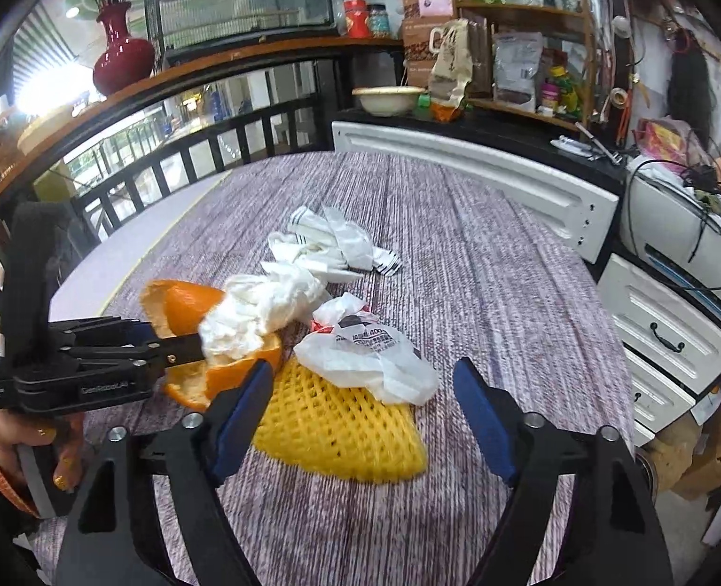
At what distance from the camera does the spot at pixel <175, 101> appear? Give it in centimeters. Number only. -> 87.1
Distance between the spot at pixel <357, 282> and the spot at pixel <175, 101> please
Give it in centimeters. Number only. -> 132.4
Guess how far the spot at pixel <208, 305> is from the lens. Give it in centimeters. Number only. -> 16.5
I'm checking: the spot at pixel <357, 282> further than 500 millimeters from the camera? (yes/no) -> No
